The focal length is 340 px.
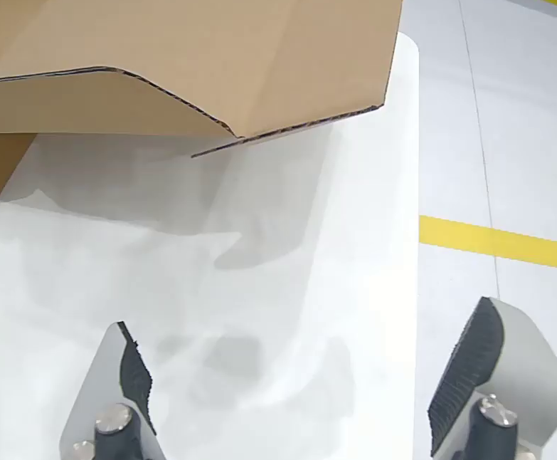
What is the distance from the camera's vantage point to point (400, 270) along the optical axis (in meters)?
0.25

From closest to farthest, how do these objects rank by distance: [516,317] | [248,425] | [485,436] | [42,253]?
1. [485,436]
2. [516,317]
3. [248,425]
4. [42,253]

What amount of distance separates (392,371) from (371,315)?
41 mm

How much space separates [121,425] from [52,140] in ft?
0.97

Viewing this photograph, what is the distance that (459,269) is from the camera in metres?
0.85

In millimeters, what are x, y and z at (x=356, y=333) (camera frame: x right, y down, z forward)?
(53, 74, 228)

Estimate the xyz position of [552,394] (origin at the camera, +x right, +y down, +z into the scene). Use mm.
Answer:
(63, 37, 66)

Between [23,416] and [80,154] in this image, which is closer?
[23,416]

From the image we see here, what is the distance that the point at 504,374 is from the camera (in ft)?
0.23

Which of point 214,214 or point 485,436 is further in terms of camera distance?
point 214,214

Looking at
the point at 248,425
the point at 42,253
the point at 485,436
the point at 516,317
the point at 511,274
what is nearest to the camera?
the point at 485,436

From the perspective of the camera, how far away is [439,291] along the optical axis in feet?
2.69

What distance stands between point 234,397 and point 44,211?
0.20m

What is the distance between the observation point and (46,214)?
0.27 m

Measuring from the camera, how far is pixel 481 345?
8.1 centimetres

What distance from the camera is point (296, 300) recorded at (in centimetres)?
24.0

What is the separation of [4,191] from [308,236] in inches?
9.29

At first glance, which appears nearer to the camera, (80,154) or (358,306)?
(358,306)

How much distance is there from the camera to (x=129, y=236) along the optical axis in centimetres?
26.5

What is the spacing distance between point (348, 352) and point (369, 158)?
16.7cm

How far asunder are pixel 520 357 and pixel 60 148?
0.34 m

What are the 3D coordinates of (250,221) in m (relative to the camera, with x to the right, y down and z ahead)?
(-0.022, -0.004, 0.270)

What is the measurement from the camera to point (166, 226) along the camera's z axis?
26.9 cm
